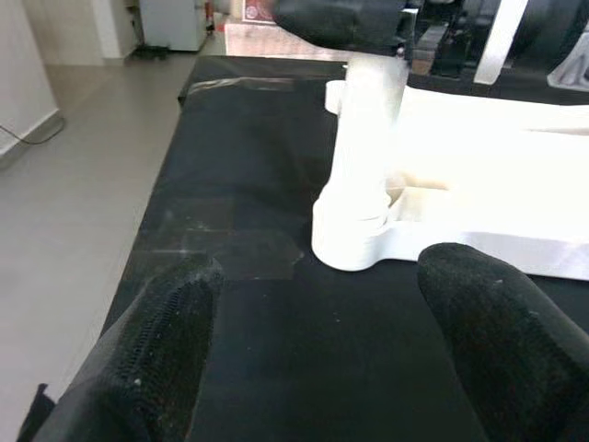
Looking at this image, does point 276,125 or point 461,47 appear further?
point 276,125

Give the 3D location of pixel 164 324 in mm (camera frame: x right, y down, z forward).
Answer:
(-24, 19, 69)

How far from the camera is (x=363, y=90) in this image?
0.209 meters

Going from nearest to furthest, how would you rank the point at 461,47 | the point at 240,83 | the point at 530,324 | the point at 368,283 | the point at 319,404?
the point at 530,324 → the point at 461,47 → the point at 319,404 → the point at 368,283 → the point at 240,83

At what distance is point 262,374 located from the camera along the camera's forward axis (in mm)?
215

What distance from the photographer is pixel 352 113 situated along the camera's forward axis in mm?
222

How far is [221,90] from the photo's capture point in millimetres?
595

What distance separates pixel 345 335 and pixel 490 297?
174mm

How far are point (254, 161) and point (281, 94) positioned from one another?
23.3cm

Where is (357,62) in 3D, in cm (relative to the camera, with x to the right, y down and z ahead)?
(3.3, -8.6, 20.2)

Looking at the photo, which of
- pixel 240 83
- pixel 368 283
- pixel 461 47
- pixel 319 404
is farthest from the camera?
pixel 240 83

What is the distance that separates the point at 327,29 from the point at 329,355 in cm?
17.9

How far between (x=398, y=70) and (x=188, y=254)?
0.196 m

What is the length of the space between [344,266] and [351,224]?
0.038 m

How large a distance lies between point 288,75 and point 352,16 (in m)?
0.555

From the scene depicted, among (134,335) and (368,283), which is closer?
(134,335)

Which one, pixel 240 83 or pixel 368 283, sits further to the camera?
pixel 240 83

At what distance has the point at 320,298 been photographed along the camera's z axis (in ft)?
0.858

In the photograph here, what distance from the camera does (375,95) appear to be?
8.22 inches

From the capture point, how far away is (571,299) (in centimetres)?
27.0

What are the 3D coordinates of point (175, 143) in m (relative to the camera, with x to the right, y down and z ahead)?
(-0.144, -0.093, 0.446)

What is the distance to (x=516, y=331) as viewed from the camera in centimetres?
6.7

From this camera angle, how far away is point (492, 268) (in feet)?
0.259
